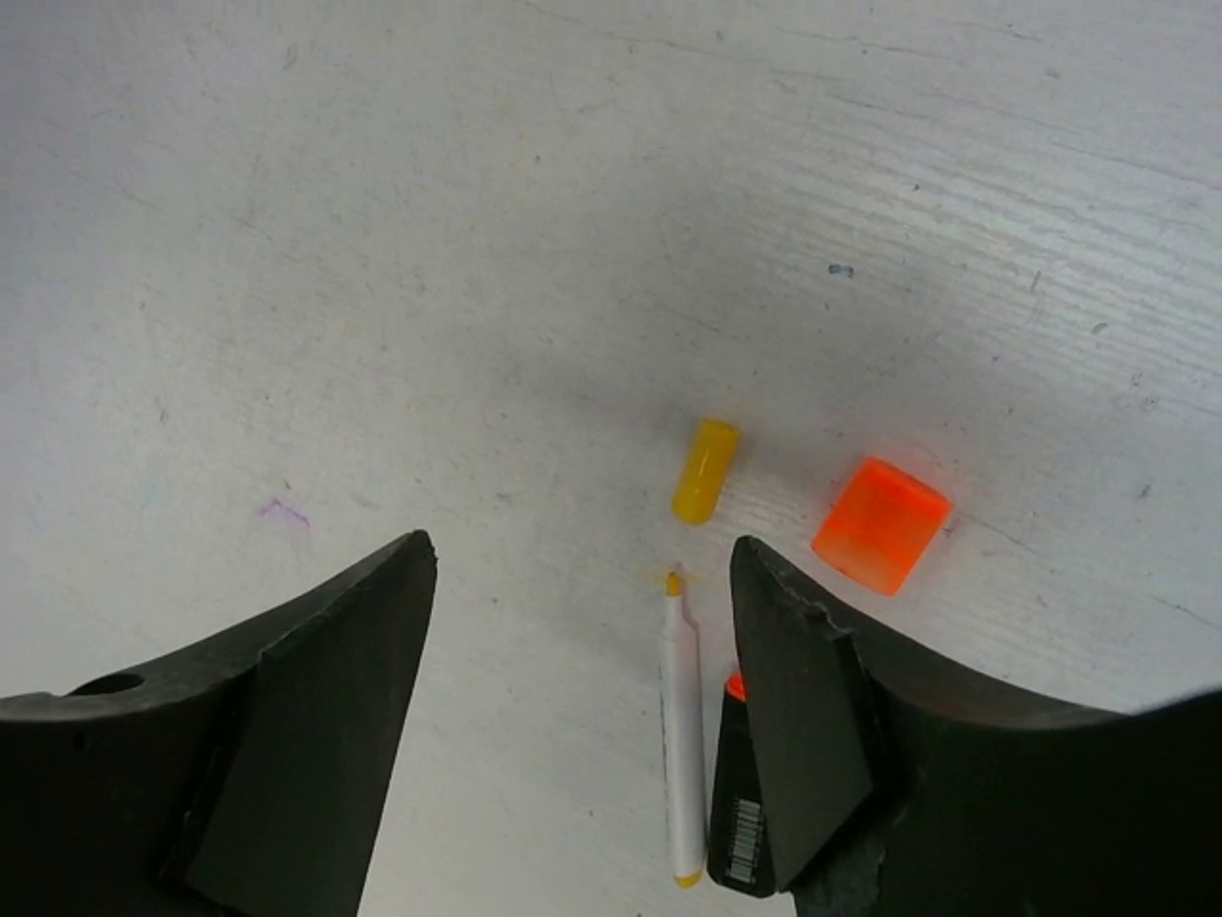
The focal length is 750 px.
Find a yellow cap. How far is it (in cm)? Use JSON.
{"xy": [715, 444], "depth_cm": 22.1}
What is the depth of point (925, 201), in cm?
19.3
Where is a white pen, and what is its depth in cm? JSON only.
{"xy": [680, 644], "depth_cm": 24.0}
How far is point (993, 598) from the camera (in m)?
0.209
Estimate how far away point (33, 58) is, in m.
0.289
